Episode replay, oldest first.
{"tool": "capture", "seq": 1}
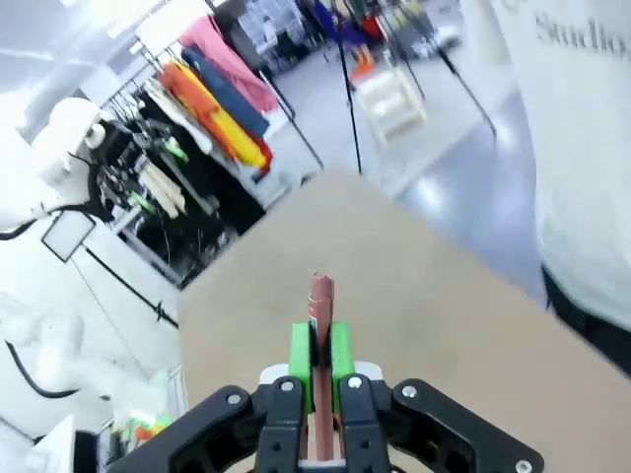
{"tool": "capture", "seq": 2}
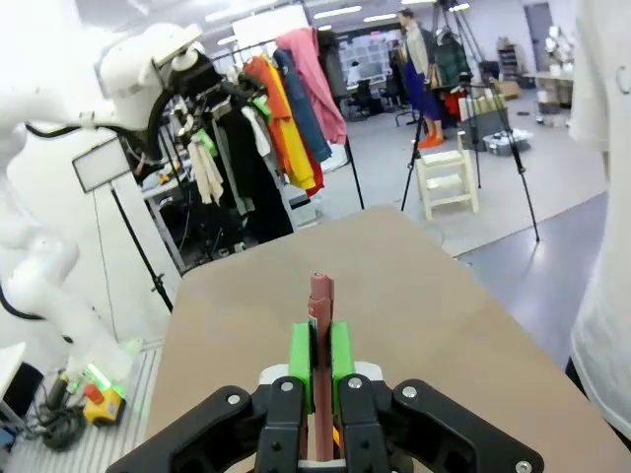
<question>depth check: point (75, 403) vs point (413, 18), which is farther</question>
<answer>It would be point (413, 18).</answer>
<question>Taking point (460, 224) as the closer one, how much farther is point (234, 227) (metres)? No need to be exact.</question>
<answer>Something like 0.6 m.</answer>
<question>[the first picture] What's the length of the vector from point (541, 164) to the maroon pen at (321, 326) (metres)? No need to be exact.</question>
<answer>0.5 m or so.</answer>
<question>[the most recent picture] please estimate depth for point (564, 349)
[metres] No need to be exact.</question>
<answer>1.3 m from the camera.</answer>
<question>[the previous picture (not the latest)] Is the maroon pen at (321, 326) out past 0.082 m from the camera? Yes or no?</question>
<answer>yes</answer>
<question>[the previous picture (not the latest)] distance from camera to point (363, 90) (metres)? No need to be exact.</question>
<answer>2.5 m.</answer>
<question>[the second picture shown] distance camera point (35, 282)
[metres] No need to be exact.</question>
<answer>0.6 m from the camera.</answer>
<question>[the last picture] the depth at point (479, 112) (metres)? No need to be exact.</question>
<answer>Its depth is about 3.4 m.</answer>
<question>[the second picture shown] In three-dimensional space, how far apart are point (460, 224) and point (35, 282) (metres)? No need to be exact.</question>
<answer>My estimate is 2.6 m.</answer>
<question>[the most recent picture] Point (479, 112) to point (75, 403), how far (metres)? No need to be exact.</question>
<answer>~4.0 m</answer>
